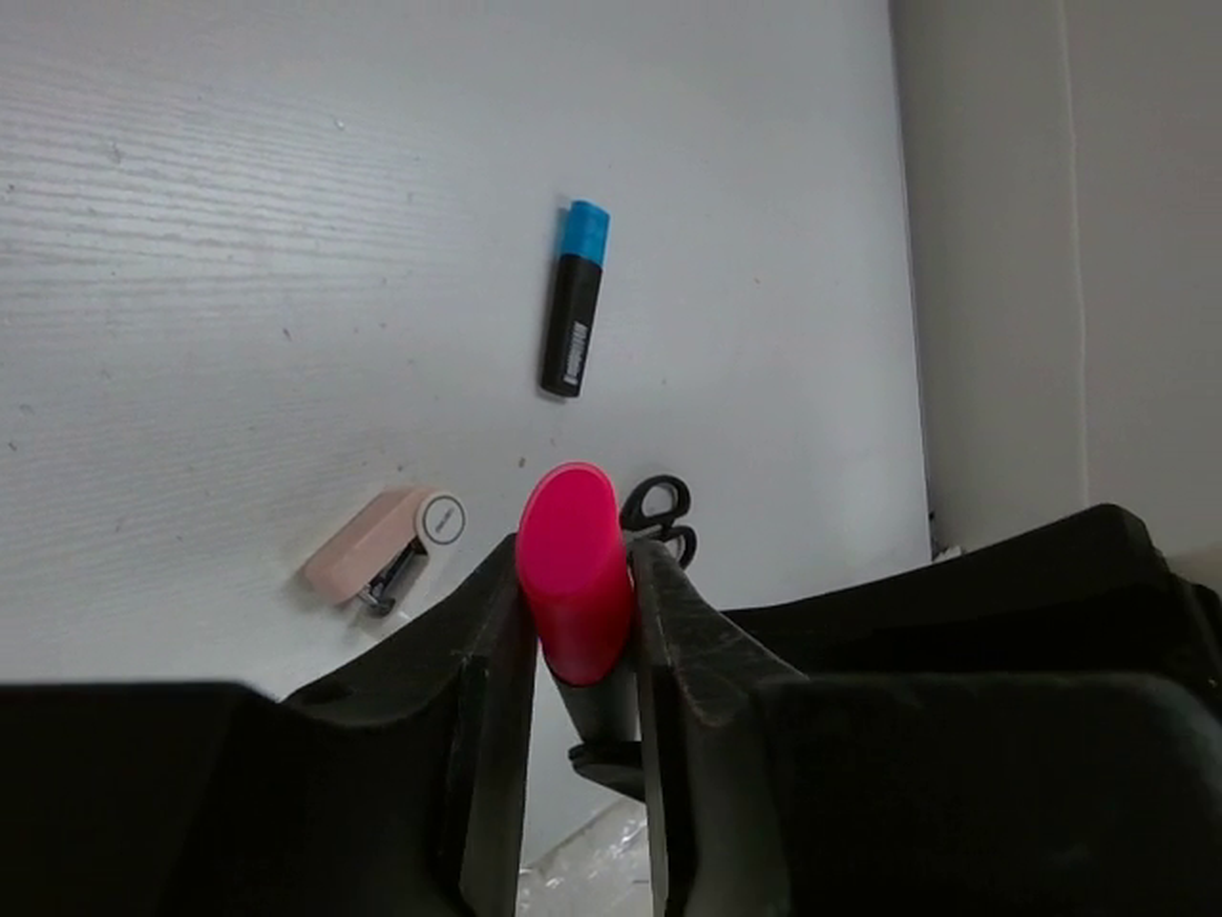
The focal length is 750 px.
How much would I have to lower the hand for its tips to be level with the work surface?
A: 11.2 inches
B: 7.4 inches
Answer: B
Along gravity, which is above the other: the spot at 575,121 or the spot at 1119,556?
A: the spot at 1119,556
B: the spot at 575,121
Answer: A
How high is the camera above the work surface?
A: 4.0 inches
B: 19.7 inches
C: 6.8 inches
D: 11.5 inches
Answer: D
